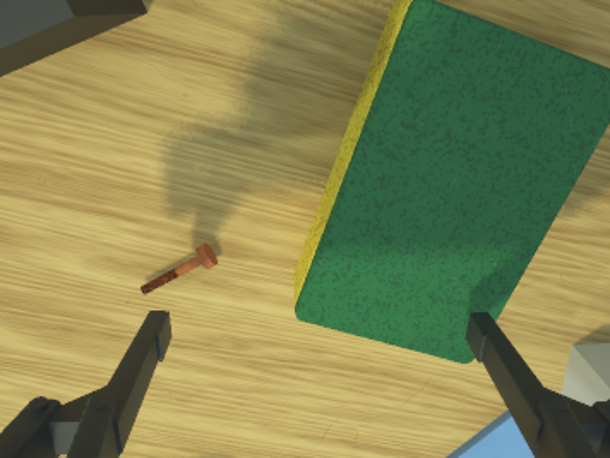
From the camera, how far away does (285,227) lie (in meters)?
0.206

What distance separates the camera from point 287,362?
231mm

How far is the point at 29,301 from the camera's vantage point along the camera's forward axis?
0.214 meters

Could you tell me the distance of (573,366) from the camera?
0.234m

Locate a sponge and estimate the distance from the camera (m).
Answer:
(448, 177), 0.168 m

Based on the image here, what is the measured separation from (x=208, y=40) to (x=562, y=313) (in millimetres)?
184

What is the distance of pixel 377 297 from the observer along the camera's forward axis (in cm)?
18.4

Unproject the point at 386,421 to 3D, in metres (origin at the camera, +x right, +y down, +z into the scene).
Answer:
(0.039, 0.093, 0.247)

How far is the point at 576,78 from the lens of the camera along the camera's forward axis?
0.158 metres

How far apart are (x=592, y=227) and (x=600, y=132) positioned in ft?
0.199

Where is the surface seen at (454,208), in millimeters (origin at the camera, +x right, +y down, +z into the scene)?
(49, -7, 172)

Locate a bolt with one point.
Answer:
(184, 268)

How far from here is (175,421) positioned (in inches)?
9.51

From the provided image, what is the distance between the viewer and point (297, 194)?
0.660 ft
